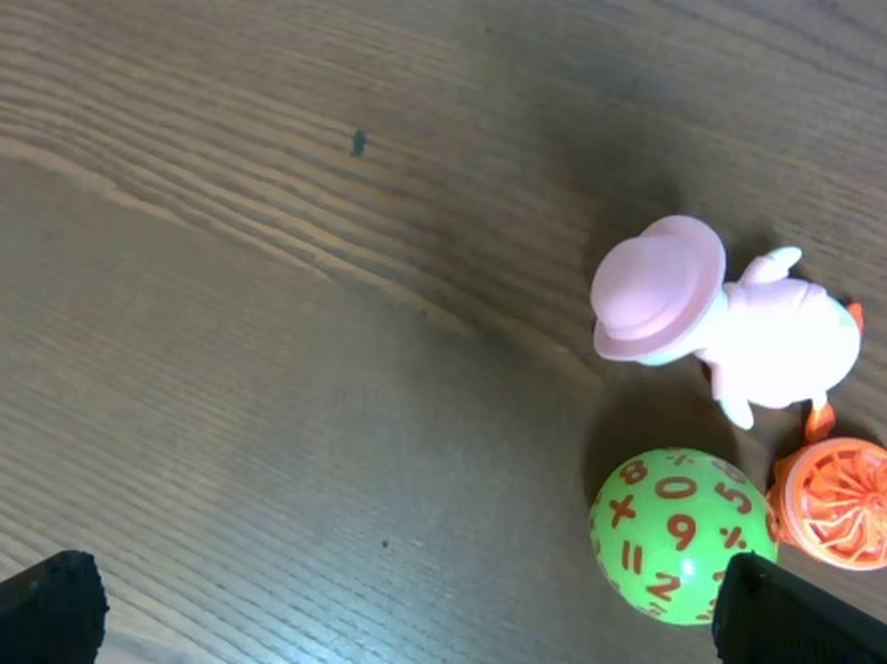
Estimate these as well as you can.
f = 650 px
Question: In a left-right mirrored copy of this photo, which side shows the green numbered ball, right or left?
Answer: Left

Question: With y measured downward from the top of the image, whose center has the higher y number, the pink toy or the green numbered ball?
Answer: The green numbered ball

Question: For someone facing the lens head-on, which arm, right or left, could reach the green numbered ball without crossing their body?
Answer: Left

Question: From the wrist camera's view, which side of the pink toy faces toward the gripper: left or right?
Answer: Left

